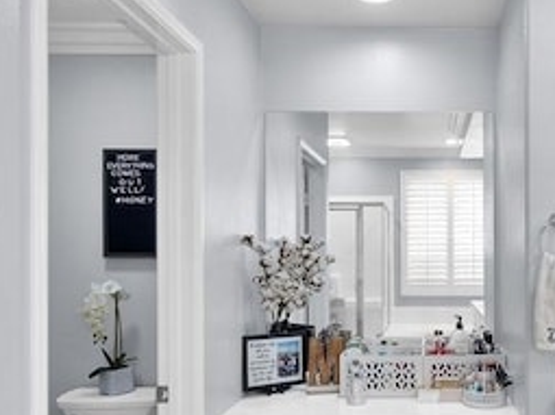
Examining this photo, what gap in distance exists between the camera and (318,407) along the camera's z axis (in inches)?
89.9

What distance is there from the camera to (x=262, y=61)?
2.83 meters

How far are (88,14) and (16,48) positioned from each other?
6.46 feet

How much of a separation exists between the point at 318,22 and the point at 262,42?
0.27 metres

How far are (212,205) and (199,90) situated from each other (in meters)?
0.38

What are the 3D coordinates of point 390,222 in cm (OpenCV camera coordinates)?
(54, 7, 280)

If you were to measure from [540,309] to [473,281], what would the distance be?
0.85 meters

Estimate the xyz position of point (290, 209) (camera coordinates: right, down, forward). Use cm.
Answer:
(8, 1, 279)

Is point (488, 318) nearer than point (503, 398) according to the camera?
No

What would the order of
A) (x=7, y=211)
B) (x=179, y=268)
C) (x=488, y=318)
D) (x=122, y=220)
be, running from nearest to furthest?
1. (x=7, y=211)
2. (x=179, y=268)
3. (x=488, y=318)
4. (x=122, y=220)

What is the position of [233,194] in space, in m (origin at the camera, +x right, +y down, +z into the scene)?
(-0.14, -0.04, 2.43)

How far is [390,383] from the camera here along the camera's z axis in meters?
2.38

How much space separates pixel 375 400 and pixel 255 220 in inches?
36.2

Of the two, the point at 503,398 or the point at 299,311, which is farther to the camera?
the point at 299,311

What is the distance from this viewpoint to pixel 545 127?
1.84 m

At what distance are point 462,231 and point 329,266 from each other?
63 centimetres

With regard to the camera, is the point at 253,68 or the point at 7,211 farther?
the point at 253,68

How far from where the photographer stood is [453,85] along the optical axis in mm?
2646

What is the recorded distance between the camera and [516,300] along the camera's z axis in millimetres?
2027

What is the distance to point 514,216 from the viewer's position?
207 centimetres

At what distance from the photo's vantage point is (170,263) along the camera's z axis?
205 cm

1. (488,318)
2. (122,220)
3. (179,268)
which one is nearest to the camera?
(179,268)

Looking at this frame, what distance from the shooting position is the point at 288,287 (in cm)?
254
